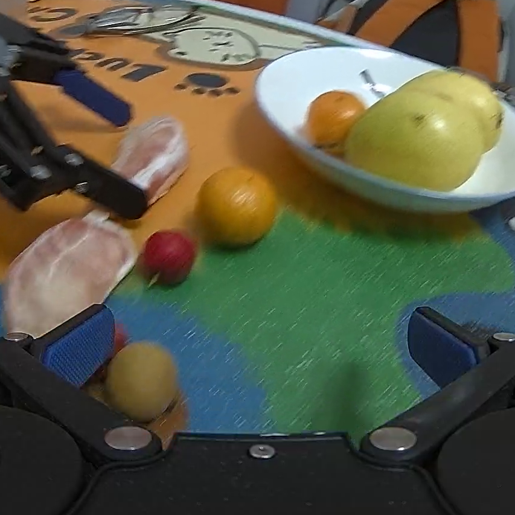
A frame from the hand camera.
Horizontal move in the image needed to bring the peeled pink citrus segment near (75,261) to the small orange near (236,206): right.
the depth move for the white plate near (294,78) to reach the small orange near (236,206), relative to the camera, is closer
the on-screen vertical direction for getting the small orange near (236,206) to the white plate near (294,78) is up
Vertical direction in the photo, the white plate near (294,78) to the peeled pink citrus segment: down.
The horizontal direction the peeled pink citrus segment must move in the image to reach the white plate near (294,78) is right.
